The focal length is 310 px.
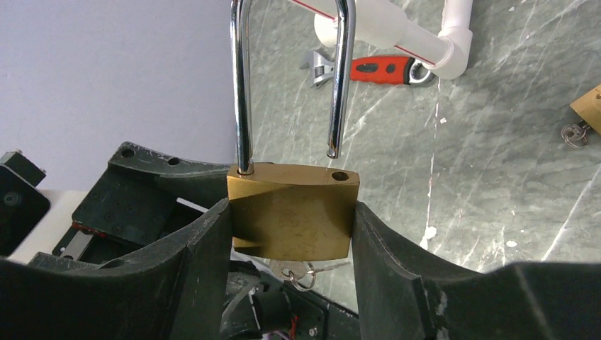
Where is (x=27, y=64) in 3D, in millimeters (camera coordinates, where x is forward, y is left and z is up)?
(518, 473, 178)

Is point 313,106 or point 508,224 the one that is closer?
point 508,224

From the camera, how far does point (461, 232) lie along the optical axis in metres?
0.318

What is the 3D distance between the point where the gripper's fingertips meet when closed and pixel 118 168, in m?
0.129

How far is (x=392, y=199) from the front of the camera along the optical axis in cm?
38.6

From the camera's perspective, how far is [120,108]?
0.606 m

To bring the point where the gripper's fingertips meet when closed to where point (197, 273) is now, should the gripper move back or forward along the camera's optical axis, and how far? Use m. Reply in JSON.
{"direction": "back", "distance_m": 0.058}

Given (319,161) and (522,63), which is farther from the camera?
(319,161)

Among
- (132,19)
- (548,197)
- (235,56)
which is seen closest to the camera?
(235,56)

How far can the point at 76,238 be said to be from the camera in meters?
0.187

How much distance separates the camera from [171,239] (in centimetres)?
9.4

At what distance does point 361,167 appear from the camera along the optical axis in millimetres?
431

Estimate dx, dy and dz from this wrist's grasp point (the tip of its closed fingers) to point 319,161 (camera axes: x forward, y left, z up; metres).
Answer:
(0.350, -0.028, 0.030)

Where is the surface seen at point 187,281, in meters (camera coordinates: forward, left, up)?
(0.083, 0.032, -0.031)

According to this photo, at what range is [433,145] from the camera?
0.350 metres

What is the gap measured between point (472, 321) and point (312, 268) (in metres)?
0.445

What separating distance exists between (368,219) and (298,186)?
0.105 feet

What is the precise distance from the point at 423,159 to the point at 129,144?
0.978ft

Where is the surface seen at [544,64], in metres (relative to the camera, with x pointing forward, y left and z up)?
(0.274, -0.215, 0.094)

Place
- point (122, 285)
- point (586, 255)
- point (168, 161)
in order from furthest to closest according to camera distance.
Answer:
point (586, 255), point (168, 161), point (122, 285)

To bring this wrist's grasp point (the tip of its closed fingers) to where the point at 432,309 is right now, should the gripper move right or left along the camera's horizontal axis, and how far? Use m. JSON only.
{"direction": "right", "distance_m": 0.027}

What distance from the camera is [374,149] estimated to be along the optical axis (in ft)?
1.360

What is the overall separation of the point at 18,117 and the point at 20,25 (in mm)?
154

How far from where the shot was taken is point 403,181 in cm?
37.6

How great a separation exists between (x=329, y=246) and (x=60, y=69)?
64.0 centimetres

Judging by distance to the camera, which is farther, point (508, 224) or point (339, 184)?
point (508, 224)

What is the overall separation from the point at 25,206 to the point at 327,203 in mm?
184
